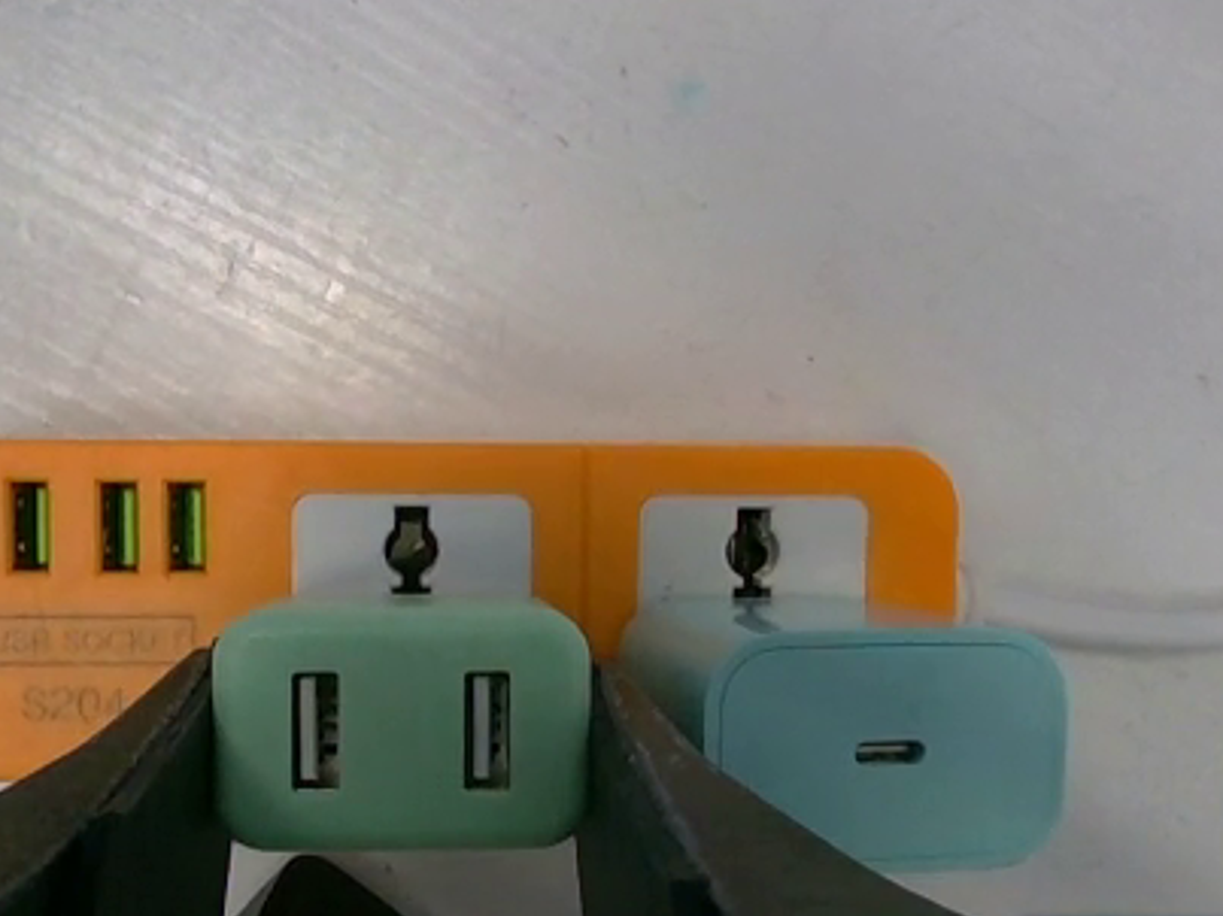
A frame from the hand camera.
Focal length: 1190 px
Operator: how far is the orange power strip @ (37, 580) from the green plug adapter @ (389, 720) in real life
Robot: It comes to 0.067 metres.
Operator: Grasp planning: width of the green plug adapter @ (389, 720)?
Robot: I'd say 0.027 metres.
